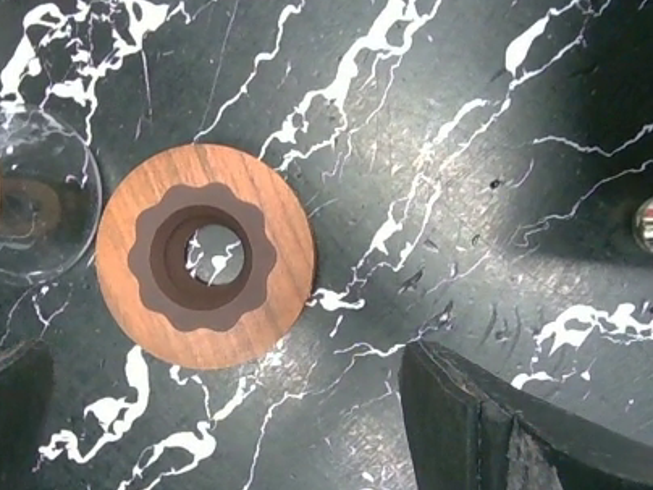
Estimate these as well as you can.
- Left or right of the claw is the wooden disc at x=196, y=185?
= left
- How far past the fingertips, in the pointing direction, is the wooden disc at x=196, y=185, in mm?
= 128
